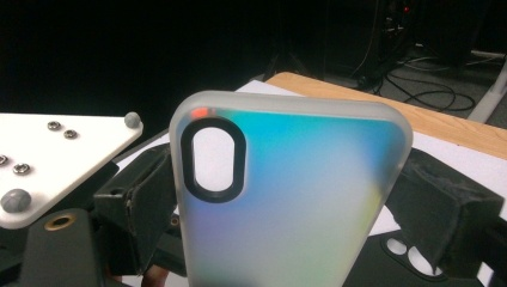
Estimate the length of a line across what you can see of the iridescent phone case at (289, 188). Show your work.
True size ~ 6.6 cm
Opposite edges: (177, 188), (390, 188)
Apparent size = 390 - 177 = 213 px
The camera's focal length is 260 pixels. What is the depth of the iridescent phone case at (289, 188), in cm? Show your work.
Distance from the camera = focal length * true size / apparent size = 260 * 6.6 / 213 = 8.1 cm
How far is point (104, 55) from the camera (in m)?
0.890
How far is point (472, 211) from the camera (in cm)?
6.2
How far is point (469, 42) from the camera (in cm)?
130.5
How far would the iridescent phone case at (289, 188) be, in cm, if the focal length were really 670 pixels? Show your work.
Distance from the camera = focal length * true size / apparent size = 670 * 6.6 / 213 = 20.8 cm
